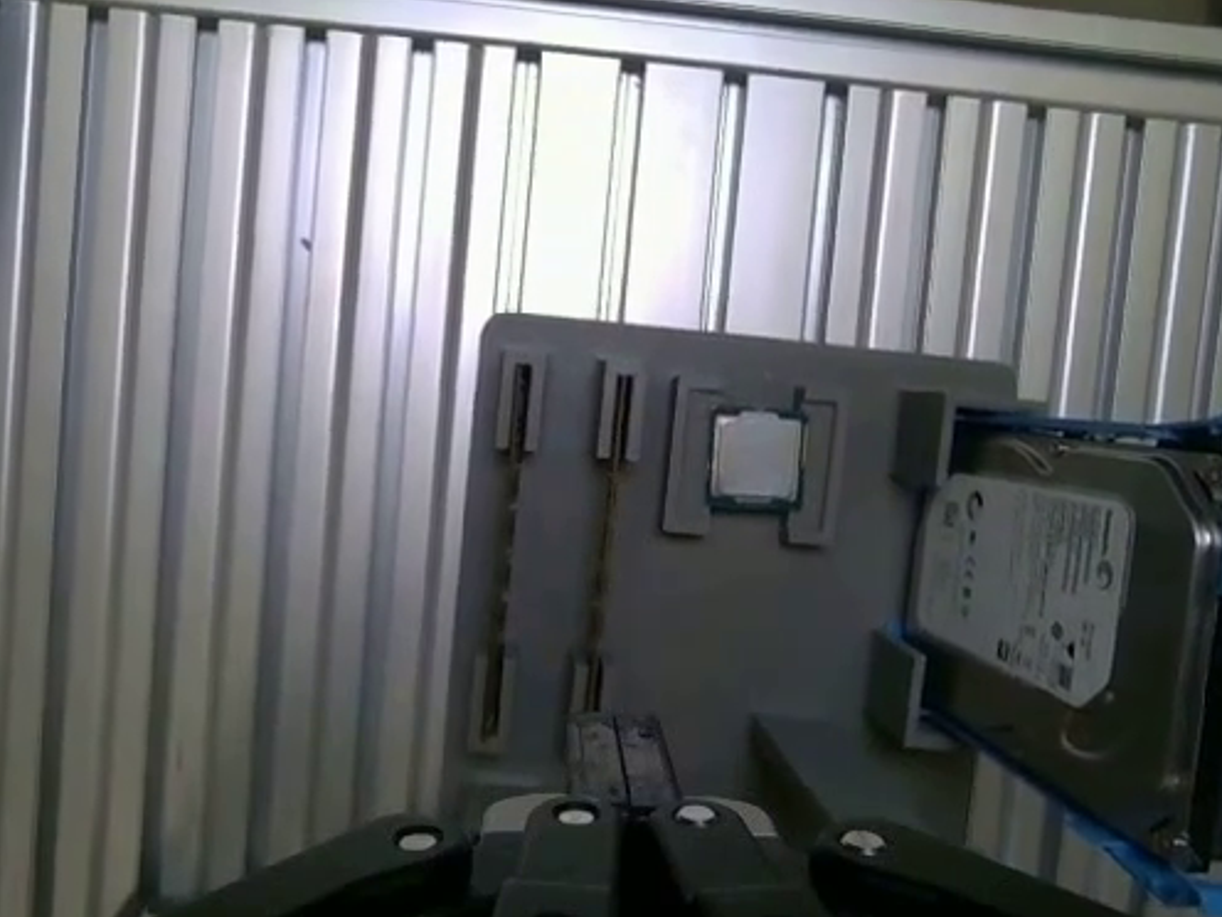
Question: Suppose the frame gets spun around a half turn. Would the grey fixture then be to the right or left of the ram?
A. left
B. right
Answer: A

Question: Is a rightward move in the image the correct choice for getting from the ram to the grey fixture?
A. yes
B. no
Answer: A

